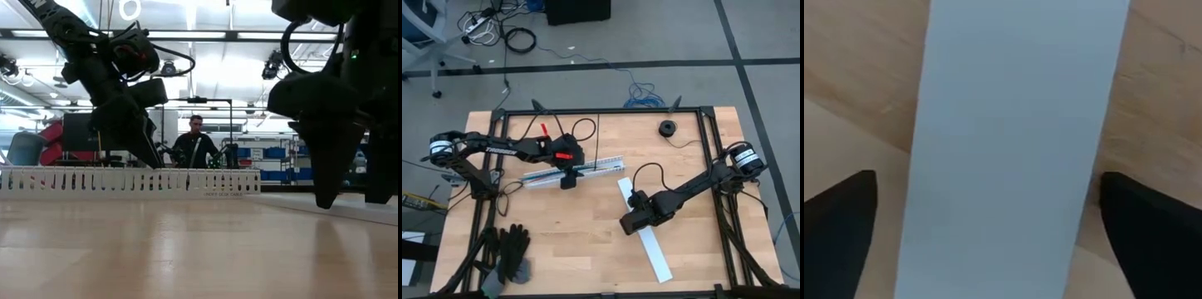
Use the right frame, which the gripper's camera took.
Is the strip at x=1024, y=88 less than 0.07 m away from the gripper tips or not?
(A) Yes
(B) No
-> (A)
